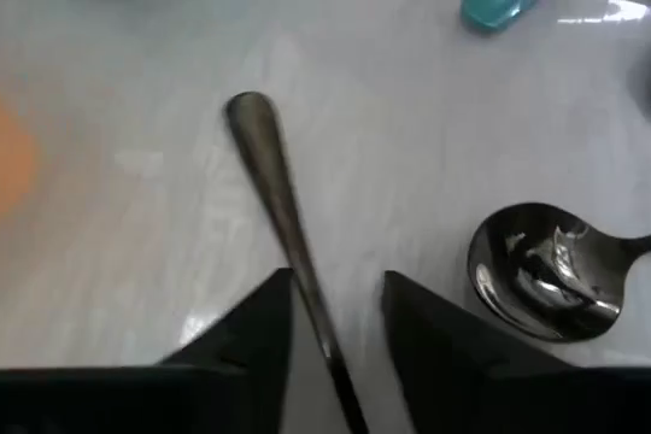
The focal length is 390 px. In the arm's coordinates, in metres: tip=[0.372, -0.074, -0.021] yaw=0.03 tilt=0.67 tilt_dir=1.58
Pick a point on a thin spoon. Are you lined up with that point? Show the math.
Thin spoon: at (547, 265)
Spot straight below the gripper: (337, 288)
Gap right in the image ≈ 0.043 m
Gap up in the image ≈ 0.001 m
Image right, in the arm's axes = (cos(yaw), sin(yaw)) = (cos(0.03), sin(0.03)) = (1.000, 0.030)
Image up, in the arm's axes = (-sin(yaw), cos(yaw)) = (-0.030, 1.000)
Move = gap right × image right + gap up × image up = 0.043 × (1.000, 0.030) + 0.001 × (-0.030, 1.000) = (0.043, 0.002) m
New position = tip + move = (0.372, -0.074) + (0.043, 0.002) = (0.415, -0.072) m
Distance to move = √(0.043² + 0.002²) = 0.043 m
Lined up (within 0.02 m)? 0.043 ≥ 0.02, so no
